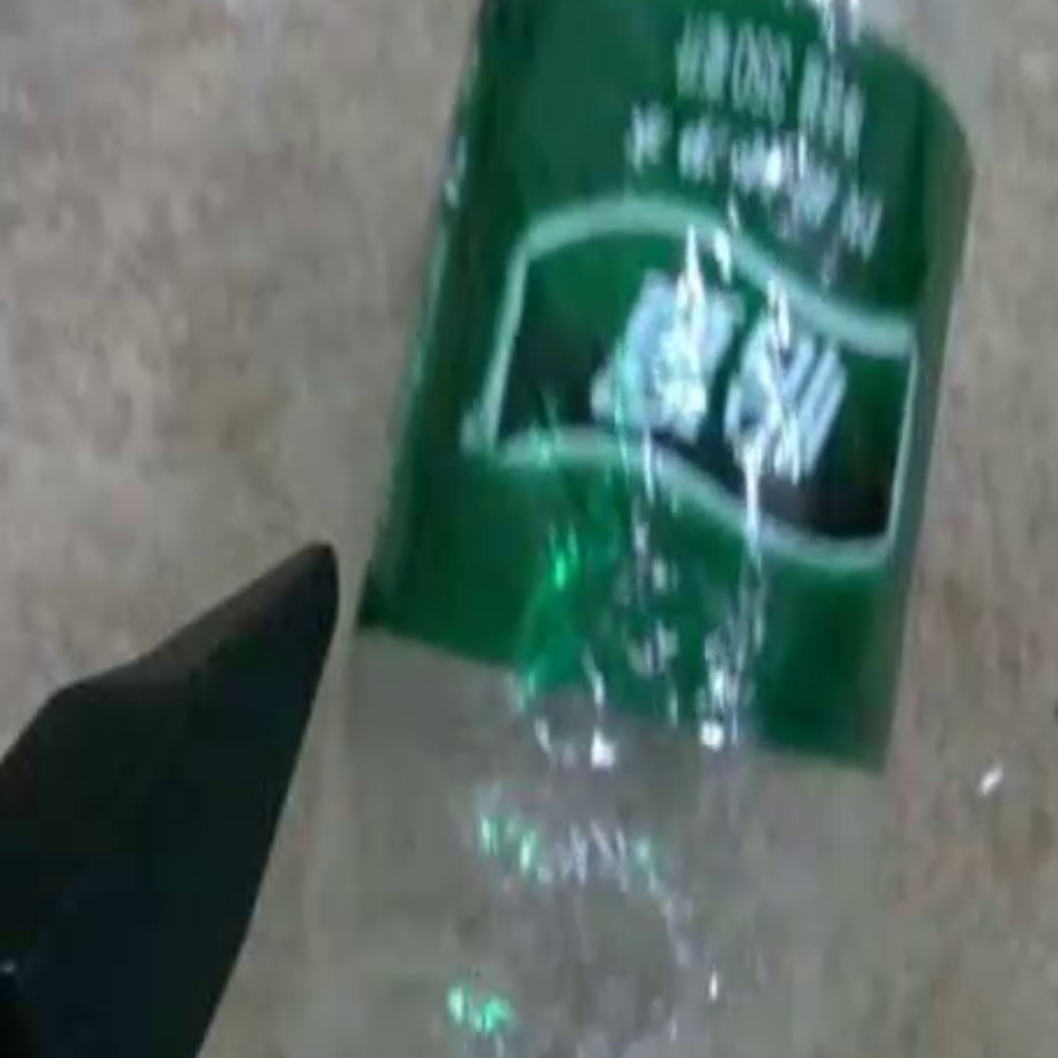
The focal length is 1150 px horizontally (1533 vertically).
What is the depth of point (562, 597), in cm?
9.8
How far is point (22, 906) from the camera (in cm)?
7.5
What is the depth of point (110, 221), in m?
0.151
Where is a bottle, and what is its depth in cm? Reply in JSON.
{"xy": [592, 843], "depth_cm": 10.0}
